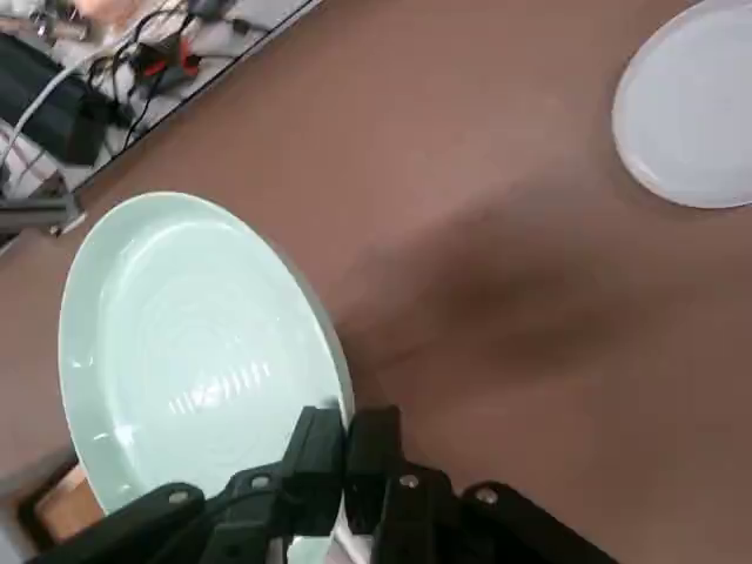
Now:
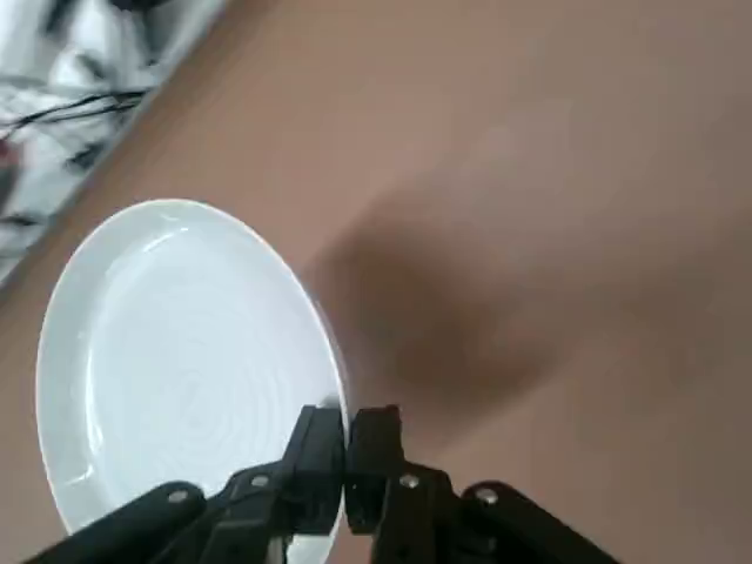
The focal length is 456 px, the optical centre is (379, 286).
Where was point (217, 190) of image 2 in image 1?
[454, 36]
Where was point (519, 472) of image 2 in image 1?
[651, 317]
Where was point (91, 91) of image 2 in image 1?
out of view
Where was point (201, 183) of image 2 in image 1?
[440, 26]
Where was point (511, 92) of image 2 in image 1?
out of view
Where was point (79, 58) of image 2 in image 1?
out of view
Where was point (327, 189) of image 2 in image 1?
[560, 55]
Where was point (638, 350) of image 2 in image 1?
out of view
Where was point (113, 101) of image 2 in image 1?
out of view
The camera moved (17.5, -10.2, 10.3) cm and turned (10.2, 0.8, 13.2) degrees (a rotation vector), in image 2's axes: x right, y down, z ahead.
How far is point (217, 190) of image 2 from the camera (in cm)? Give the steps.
Match in image 1: (454, 36)
Lens distortion: small
With the camera's turn undone = (454, 36) rotated by (-10.2, -0.8, -13.2) degrees = (396, 124)
Parallax in x = 396 − 217 = 179 px
Pixels from centre = 396 − 379 = 17 px
Depth = (focal length × move right − pixels from centre × move ahead) ÷ parallax = (456 × 17.5 − 17 × 10.3) ÷ 179 = (7980 − 175.1) ÷ 179 = 7804.9 ÷ 179 = 43.6 cm
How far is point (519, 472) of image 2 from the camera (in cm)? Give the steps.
Match in image 1: (651, 317)
Lens distortion: small
With the camera's turn undone = (651, 317) rotated by (-10.2, -0.8, -13.2) degrees = (656, 335)
Parallax in x = 656 − 519 = 137 px
Pixels from centre = 656 − 379 = 277 px
Depth = (focal length × move right − pixels from centre × move ahead) ÷ parallax = (456 × 17.5 − 277 × 10.3) ÷ 137 = (7980 − 2853.1) ÷ 137 = 5126.9 ÷ 137 = 37.4 cm
